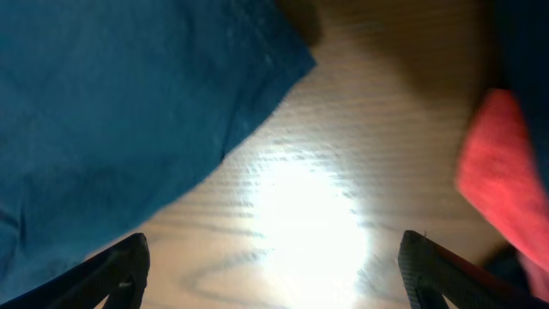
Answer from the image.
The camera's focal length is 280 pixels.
**Question:** find the forward offset of the navy cloth at (x=143, y=81) from the fingertips along the approach axis
No need to be exact. Reply in plain English.
**Answer:** That'd be 0.11 meters.

**Question:** For alignment with the navy cloth at (x=143, y=81), what lateral step should the arm take? No need to be exact. Reply in plain English.
**Answer:** Approximately 0.08 meters left.

**Question:** In the wrist-mounted camera's frame, is an up or a down shift needed to point at the navy cloth at (x=143, y=81)? Reply in plain English.
**Answer:** Up.

